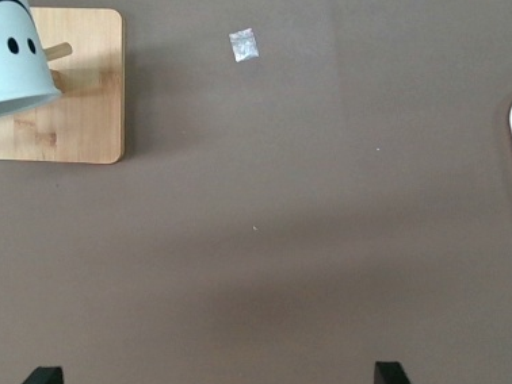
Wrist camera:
The tiny pale scrap at <243, 45> is located 16.7 in from the end effector's fingertips.
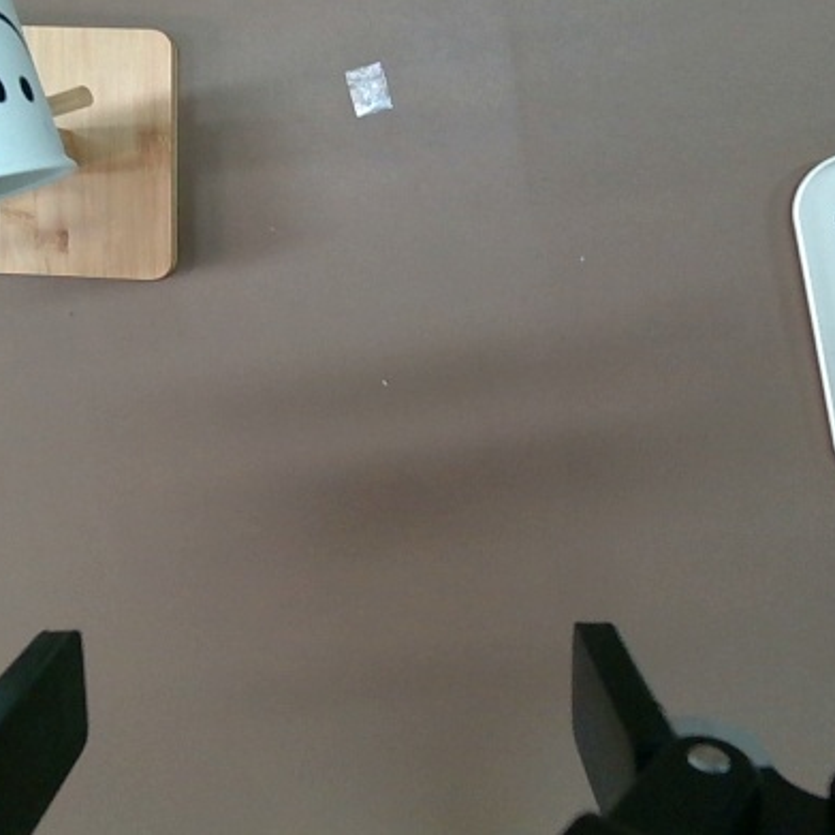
The small white scrap at <370, 86> is located 16.7 in from the end effector's fingertips.
